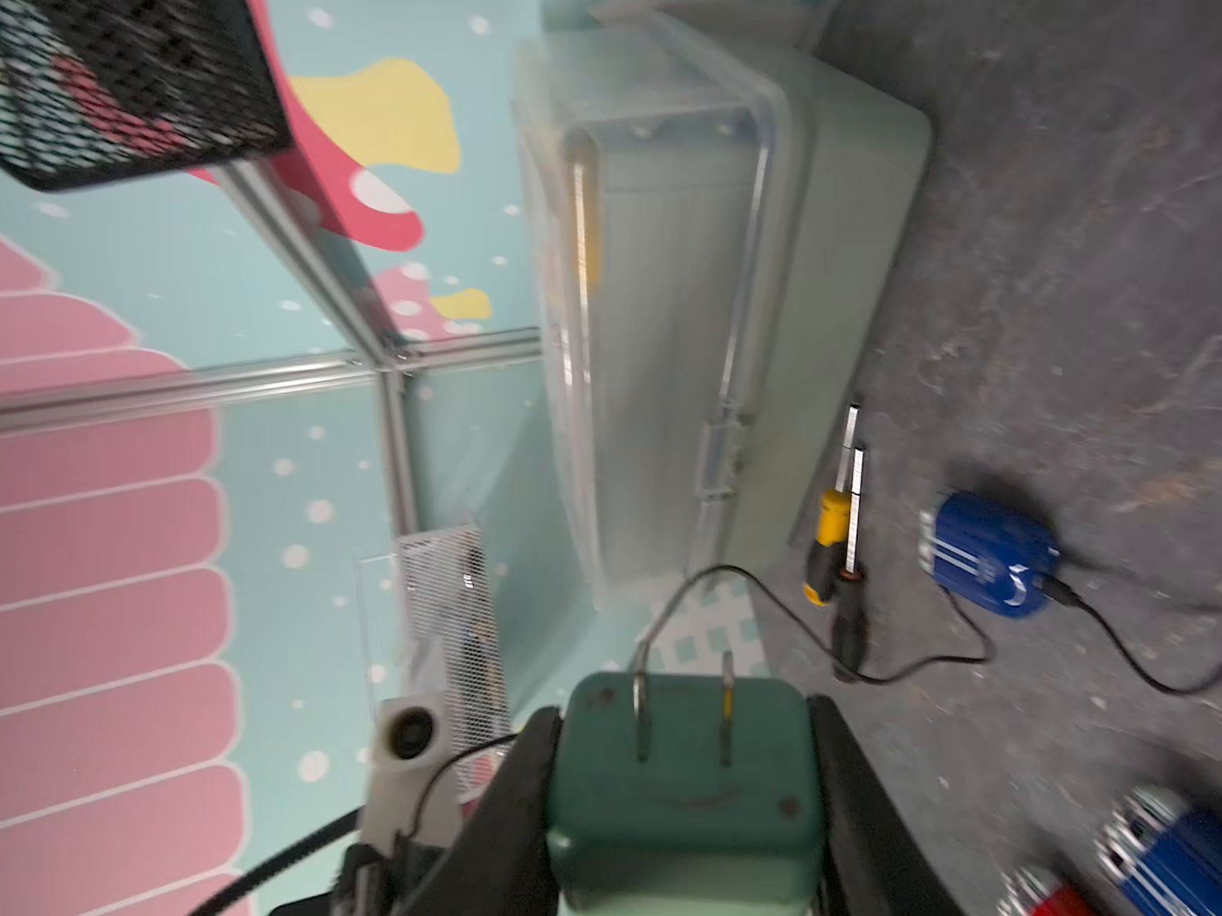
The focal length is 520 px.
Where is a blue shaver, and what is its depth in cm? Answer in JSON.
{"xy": [986, 549], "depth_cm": 27.9}
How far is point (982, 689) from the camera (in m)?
0.339
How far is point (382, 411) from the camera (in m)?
0.699
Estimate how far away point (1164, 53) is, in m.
0.197
